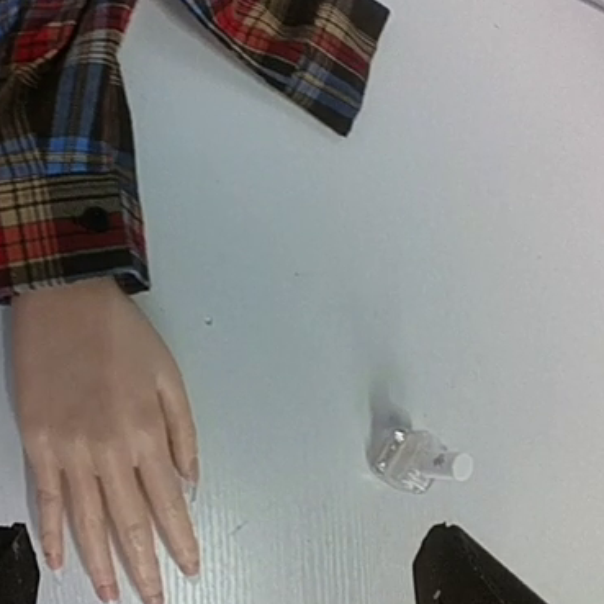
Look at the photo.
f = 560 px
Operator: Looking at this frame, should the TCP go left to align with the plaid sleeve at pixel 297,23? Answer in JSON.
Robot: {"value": false}
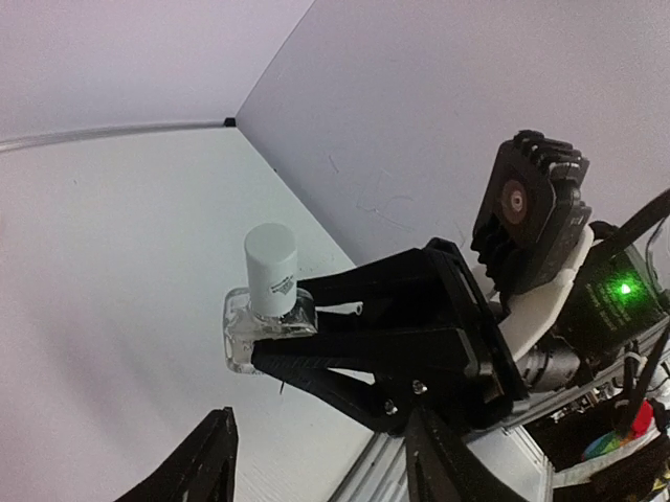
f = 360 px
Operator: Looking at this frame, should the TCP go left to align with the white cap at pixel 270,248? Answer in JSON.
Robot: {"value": true}
